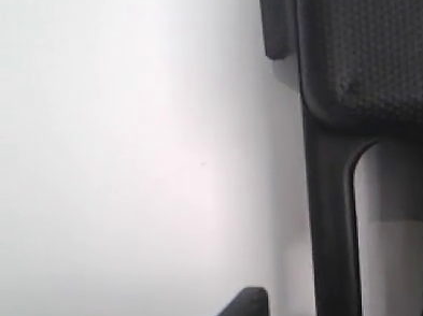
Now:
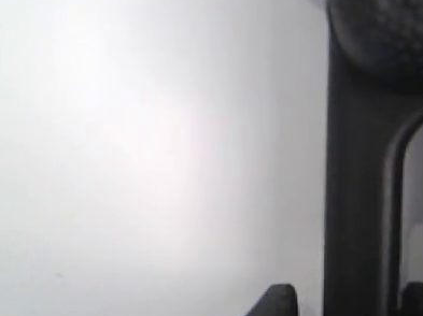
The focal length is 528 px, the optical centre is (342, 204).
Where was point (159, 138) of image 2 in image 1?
out of view
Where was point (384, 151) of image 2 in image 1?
moved
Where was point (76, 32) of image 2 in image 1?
out of view
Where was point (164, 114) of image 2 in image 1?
out of view
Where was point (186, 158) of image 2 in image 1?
out of view
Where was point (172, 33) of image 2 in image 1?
out of view
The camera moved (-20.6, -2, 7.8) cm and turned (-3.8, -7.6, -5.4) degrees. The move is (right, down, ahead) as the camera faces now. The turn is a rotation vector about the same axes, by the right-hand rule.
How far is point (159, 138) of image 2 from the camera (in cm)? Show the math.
Same point in image 1: out of view, so can't triangulate
Depth: about 14.2 cm
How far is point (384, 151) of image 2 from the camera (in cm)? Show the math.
Same point in image 1: it moved, so can't triangulate
Depth: about 9.9 cm
